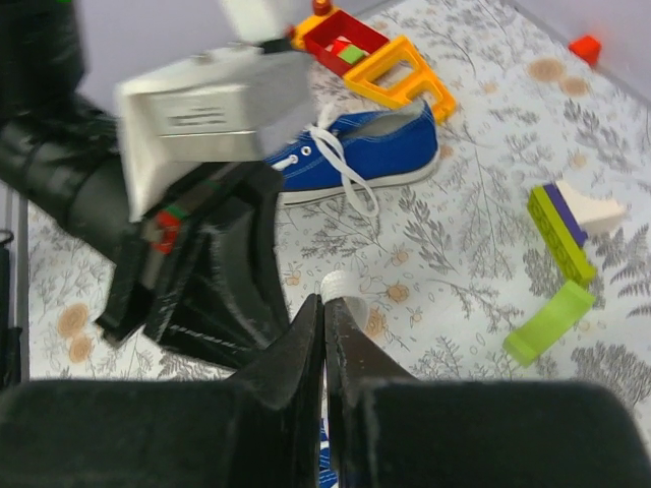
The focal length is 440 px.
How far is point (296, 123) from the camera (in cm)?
14.4
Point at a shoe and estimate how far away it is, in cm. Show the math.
Position in the image: (369, 149)
Edges: (349, 113), (355, 208)
Size in the image = √((355 − 349)² + (208 − 113)²) = 95 px
Real size ≈ 9.8 cm
Depth = focal length × real size / size in the image = 440 × 9.8 / 95 = 45.4 cm
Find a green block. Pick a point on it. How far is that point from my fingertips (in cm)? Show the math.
Where the fingertips would meet: pixel (325, 303), depth ≈ 14.9 cm
Green block: pixel (540, 332), depth ≈ 35.4 cm
Ahead = object depth − fingertip depth = 35.4 − 14.9 = 20.5 cm
Right of the fingertips ≈ 17.3 cm
Down from the fingertips ≈ 5.0 cm
Distance = √(ahead² + right² + down²) = √(20.5² + 17.3² + 5.0²) = 27.3 cm
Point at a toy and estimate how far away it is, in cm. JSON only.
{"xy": [321, 33], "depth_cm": 57.6}
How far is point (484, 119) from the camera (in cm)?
48.8
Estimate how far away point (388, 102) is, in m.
0.511
